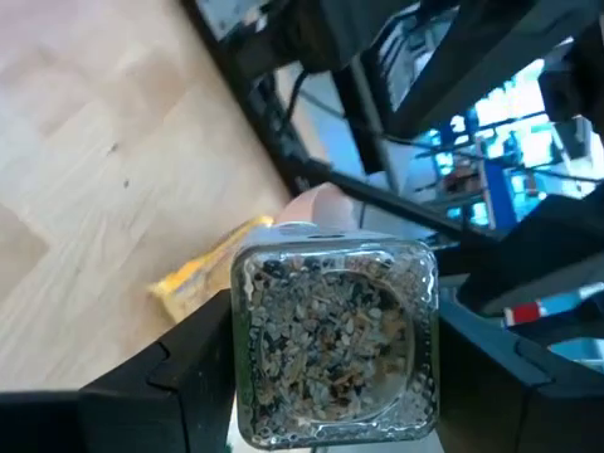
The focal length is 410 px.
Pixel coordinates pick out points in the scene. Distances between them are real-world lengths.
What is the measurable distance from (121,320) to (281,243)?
0.759ft

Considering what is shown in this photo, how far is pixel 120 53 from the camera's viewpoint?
0.320 m

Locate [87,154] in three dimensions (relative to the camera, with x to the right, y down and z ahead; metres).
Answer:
(-0.148, -0.050, 0.274)

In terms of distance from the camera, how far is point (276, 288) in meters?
0.081

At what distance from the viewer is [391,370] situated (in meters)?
0.084

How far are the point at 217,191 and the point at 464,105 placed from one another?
318mm

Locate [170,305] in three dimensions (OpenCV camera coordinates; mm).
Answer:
(-97, 58, 294)

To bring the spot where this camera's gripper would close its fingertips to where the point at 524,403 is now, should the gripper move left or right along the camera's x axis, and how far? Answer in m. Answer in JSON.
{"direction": "right", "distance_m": 0.028}

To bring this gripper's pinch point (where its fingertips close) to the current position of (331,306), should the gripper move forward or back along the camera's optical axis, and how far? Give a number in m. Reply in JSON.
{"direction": "back", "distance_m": 0.027}

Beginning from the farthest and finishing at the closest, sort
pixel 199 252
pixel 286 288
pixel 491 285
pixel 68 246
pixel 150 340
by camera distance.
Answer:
1. pixel 199 252
2. pixel 150 340
3. pixel 68 246
4. pixel 491 285
5. pixel 286 288

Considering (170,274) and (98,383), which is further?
(170,274)

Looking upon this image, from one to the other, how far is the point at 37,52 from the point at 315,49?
0.824 feet

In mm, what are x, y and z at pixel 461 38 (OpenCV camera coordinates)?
(46, -55, 120)

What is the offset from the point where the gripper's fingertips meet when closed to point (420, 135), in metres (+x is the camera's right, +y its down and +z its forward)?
(0.027, -0.045, 0.002)

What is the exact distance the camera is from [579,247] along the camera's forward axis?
14.0 centimetres

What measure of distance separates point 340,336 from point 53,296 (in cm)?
21.7

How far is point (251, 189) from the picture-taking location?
18.11 inches

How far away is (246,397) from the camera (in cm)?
8.2

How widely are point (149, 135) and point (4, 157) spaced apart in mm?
122

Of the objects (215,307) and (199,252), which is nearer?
(215,307)

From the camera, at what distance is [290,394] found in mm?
82

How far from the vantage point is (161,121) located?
13.72 inches

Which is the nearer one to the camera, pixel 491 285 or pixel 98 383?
pixel 98 383

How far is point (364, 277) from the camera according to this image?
0.272 ft

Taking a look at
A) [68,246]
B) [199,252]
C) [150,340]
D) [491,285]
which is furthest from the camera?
[199,252]

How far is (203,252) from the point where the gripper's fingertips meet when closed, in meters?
0.271

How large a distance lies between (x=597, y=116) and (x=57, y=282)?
0.277m
